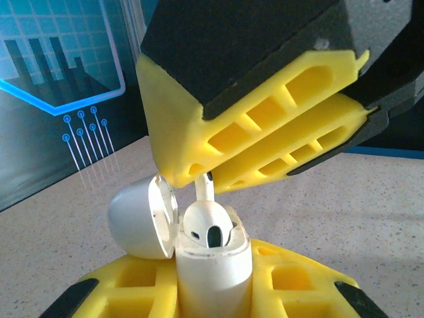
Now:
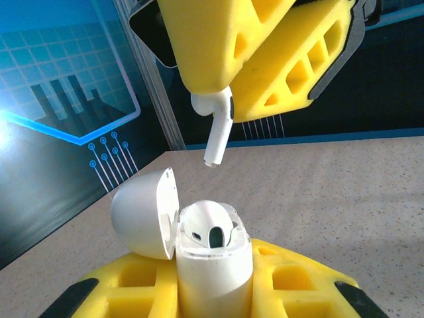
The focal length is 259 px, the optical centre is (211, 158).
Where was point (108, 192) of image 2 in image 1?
[79, 170]
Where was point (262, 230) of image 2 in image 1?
hidden
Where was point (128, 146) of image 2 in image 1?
[107, 125]
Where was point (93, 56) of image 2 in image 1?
[82, 21]
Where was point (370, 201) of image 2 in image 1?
[351, 215]
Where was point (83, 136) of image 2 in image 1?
[58, 106]
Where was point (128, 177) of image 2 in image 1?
[103, 157]
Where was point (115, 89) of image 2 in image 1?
[101, 61]
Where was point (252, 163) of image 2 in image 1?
hidden
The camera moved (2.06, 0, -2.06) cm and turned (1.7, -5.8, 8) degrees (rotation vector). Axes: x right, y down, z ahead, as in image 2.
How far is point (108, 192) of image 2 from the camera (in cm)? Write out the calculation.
Same point in image 1: (79, 170)
Lens distortion: small
Without the rotation = (79, 170) rotated by (-1.7, 5.8, -8) degrees = (113, 193)
Shift in x = 113 − 108 = 5 px, too small to triangulate
Estimated depth ≈ 67.2 cm
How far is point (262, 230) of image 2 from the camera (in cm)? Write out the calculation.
Same point in image 1: hidden, so can't triangulate
Estimated depth ≈ 36.9 cm
